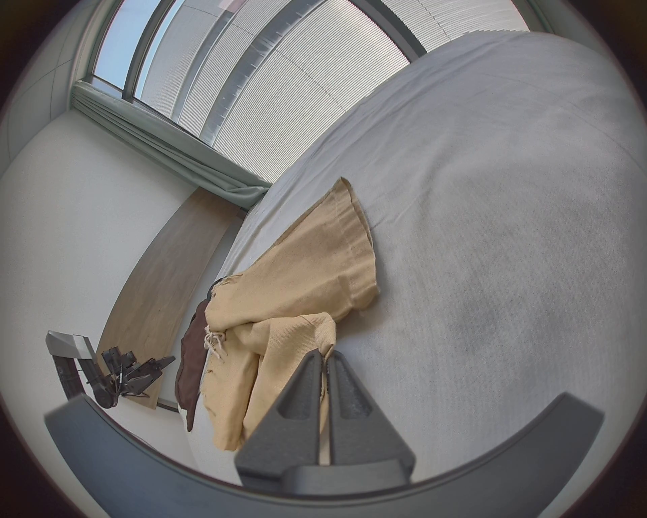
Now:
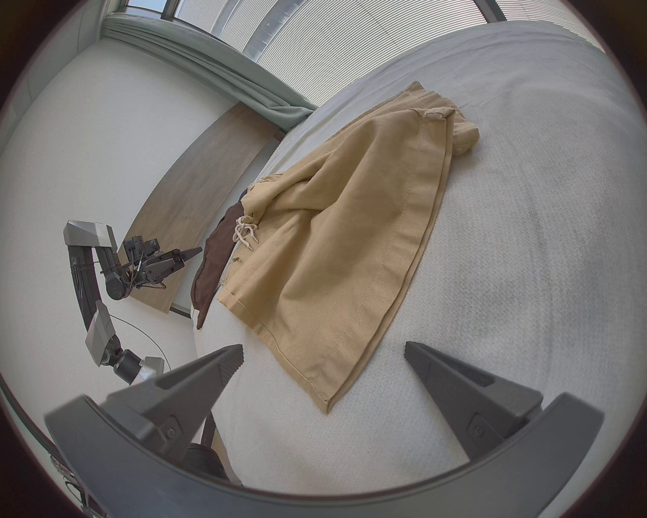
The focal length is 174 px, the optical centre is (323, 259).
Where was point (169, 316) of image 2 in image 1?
[157, 412]
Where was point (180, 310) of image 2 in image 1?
[168, 405]
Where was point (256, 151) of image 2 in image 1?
[221, 234]
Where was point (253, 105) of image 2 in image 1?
[212, 190]
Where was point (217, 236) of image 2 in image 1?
[190, 337]
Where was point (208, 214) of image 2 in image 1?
[181, 305]
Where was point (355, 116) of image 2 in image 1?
[295, 214]
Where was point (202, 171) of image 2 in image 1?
[170, 262]
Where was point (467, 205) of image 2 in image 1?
[372, 379]
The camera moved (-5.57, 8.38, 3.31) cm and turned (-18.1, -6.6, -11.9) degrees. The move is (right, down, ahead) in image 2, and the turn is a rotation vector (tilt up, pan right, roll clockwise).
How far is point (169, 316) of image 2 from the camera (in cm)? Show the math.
Same point in image 1: (157, 412)
Lens distortion: too large to triangulate
Estimated depth ≈ 71.6 cm
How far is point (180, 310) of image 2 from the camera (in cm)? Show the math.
Same point in image 1: (168, 405)
Lens distortion: too large to triangulate
Estimated depth ≈ 75.3 cm
